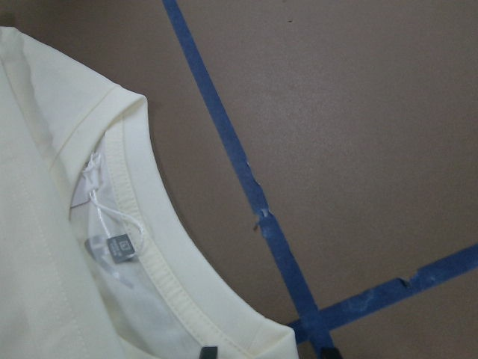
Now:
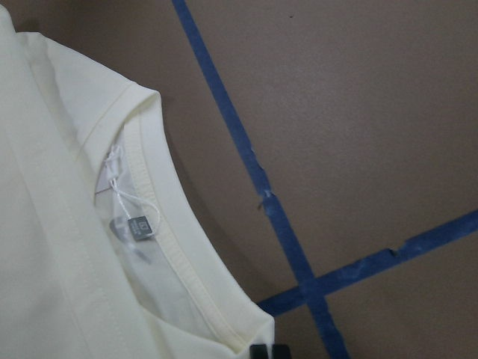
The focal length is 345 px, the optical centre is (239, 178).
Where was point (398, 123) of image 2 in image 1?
[406, 139]
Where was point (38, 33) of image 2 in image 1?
[14, 28]
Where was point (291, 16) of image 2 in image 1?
[291, 21]
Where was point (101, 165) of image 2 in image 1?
[79, 176]
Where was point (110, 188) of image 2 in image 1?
[88, 202]
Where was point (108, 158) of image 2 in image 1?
[87, 167]
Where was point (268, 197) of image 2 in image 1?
[265, 216]
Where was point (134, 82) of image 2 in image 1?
[118, 85]
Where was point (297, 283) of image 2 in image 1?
[298, 316]
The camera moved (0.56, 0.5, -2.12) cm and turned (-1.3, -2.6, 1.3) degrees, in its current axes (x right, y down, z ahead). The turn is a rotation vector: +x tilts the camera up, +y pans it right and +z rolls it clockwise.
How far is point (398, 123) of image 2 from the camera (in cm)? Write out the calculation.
In image 1: (406, 139)
Lens distortion: small
Without the rotation = (406, 139) rotated by (1.3, 2.6, -1.3) degrees = (425, 126)
Shift in x = 425 - 398 = 27 px
Pixels from centre = 425 - 239 = 186 px
Depth = (focal length * move right - pixels from centre * move ahead) / shift = (345 * 0.56 - 186 * (-2.12)) / 27 = (193.2 - (-394.32)) / 27 = 587.52 / 27 = 21.8 cm
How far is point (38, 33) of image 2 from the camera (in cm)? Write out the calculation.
In image 1: (14, 28)
Lens distortion: small
Without the rotation = (14, 28) rotated by (1.3, 2.6, -1.3) degrees = (30, 28)
Shift in x = 30 - 38 = -8 px, too small to triangulate
Depth: about 29.5 cm
